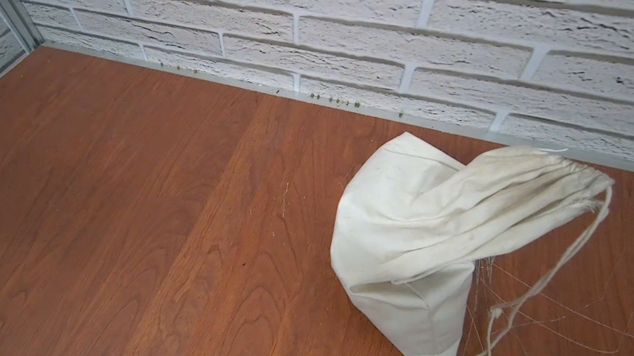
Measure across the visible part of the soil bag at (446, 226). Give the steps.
Physical size ≈ 16.7 cm
Opposite edges: (365, 314), (520, 146)
Size in the image = √((520 - 365)² + (314 - 146)²) = 229 px
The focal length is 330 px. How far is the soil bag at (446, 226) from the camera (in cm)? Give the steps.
Distance = focal length · physical size / size in the image = 330 · 16.7 / 229 = 24.1 cm
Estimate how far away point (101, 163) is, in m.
0.50
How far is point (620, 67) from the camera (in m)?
0.39
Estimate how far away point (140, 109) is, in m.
0.56
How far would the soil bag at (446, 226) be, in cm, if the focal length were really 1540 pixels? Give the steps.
Distance = focal length · physical size / size in the image = 1540 · 16.7 / 229 = 112.3 cm
